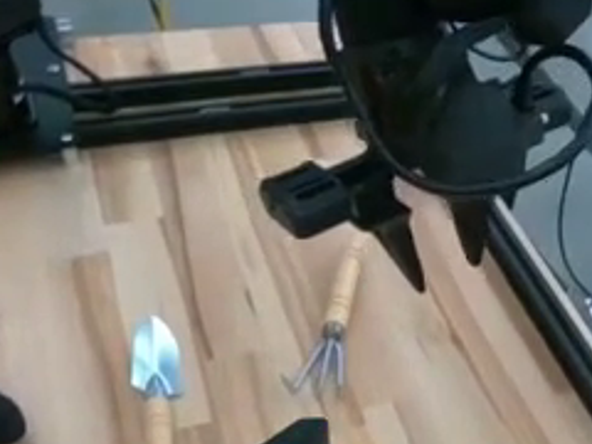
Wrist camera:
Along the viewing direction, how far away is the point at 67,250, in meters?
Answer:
0.645 m
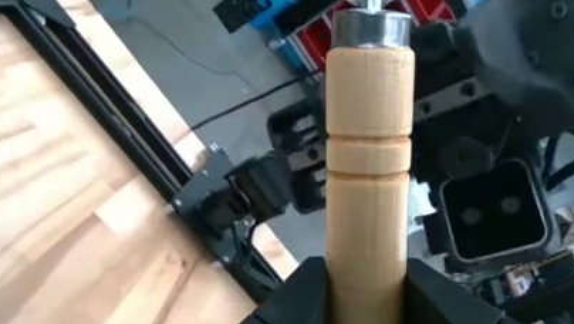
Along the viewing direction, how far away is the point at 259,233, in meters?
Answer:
0.829 m
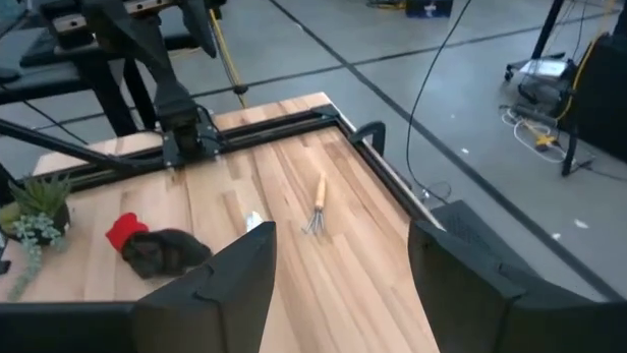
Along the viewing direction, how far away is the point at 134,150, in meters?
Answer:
0.816 m
